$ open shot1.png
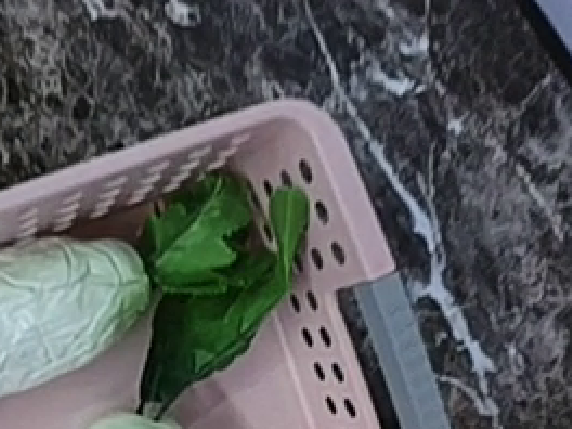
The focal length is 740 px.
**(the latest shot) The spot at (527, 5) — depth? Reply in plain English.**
Depth: 403 mm.

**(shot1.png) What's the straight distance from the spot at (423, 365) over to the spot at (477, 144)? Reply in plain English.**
Approximately 158 mm.

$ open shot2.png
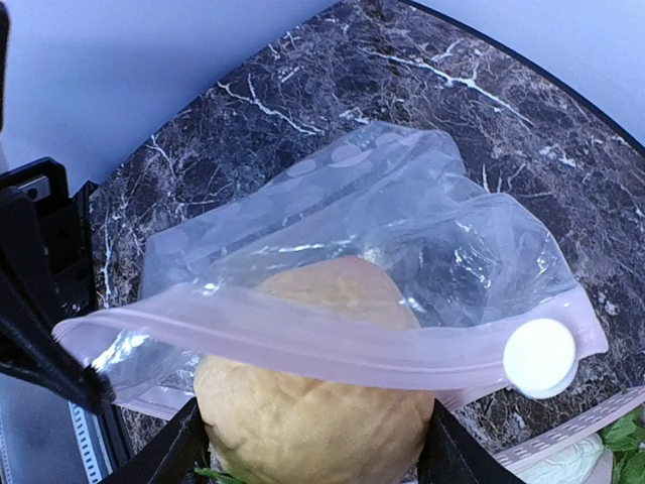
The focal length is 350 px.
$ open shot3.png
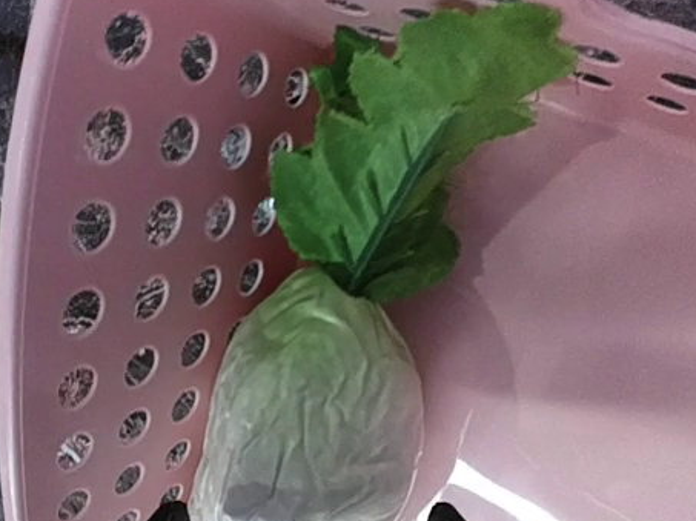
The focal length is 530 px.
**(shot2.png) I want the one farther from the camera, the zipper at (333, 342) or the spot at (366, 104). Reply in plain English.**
The spot at (366, 104) is further away.

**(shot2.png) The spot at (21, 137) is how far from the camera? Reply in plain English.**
I'd say 474 mm.

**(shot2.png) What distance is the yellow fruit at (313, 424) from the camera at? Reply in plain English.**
I'd say 68 mm.

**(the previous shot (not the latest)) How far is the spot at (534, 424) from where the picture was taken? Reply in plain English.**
Its depth is about 220 mm.

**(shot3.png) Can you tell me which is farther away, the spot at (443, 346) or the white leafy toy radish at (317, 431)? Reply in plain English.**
I think the spot at (443, 346).

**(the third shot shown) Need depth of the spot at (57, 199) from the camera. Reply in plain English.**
That's 68 mm.

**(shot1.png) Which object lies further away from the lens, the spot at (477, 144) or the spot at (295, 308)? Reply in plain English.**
Farther: the spot at (477, 144)

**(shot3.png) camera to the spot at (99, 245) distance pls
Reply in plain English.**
Its depth is about 78 mm.

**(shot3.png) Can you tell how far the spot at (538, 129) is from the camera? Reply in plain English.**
About 109 mm from the camera.

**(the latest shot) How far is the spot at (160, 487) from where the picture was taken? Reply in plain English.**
113 mm, roughly.

